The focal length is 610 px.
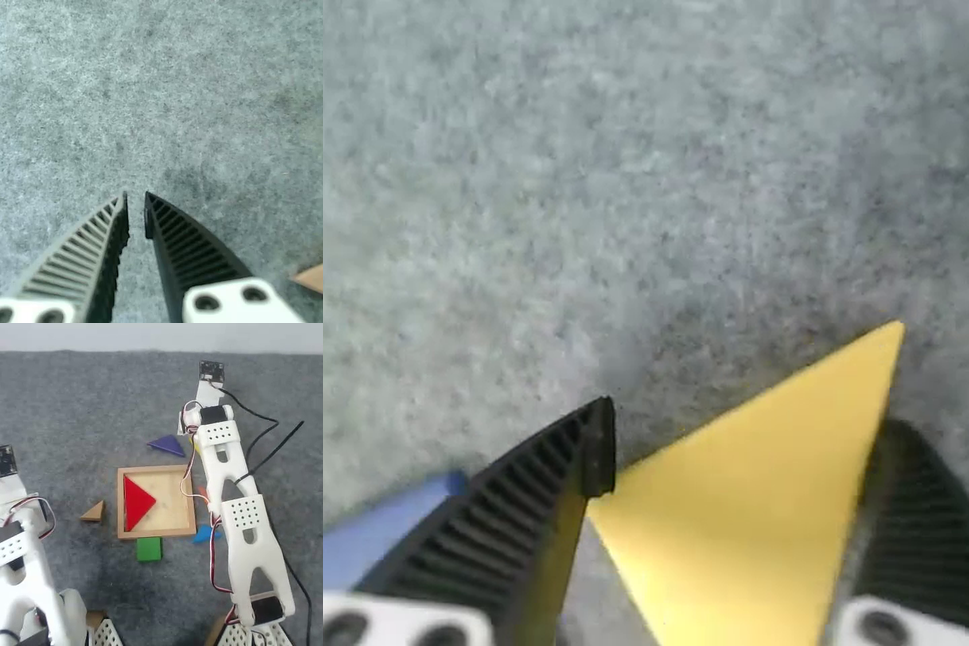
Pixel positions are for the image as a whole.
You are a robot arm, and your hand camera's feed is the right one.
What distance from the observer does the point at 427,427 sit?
12.9 centimetres

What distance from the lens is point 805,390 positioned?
0.107 metres

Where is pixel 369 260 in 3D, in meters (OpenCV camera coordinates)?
(-0.059, -0.013, 0.130)

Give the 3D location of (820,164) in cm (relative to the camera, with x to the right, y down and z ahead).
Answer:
(3.3, -3.0, 11.6)

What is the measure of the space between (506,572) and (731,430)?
4.5cm

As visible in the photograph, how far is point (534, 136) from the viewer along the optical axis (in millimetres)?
124

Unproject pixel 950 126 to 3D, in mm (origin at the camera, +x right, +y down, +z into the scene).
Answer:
(57, -37, 112)

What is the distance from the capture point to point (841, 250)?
115mm

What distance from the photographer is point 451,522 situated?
9.1 centimetres

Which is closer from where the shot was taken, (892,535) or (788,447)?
(892,535)

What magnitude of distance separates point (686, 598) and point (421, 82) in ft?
0.377

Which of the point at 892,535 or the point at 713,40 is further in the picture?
the point at 713,40

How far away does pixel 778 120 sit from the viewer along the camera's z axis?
0.383ft

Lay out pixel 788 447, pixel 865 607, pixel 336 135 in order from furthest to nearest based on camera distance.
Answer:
1. pixel 336 135
2. pixel 788 447
3. pixel 865 607

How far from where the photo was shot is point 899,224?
0.373 feet

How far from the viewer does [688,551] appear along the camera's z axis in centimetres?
11.0

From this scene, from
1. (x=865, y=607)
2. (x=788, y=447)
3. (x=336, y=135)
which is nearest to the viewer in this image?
(x=865, y=607)

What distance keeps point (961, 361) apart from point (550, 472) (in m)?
0.078

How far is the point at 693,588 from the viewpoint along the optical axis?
0.360 ft

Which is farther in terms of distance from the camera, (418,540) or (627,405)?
(627,405)

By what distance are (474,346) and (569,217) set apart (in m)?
0.033

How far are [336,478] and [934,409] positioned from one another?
123 mm

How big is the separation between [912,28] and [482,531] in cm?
11.6
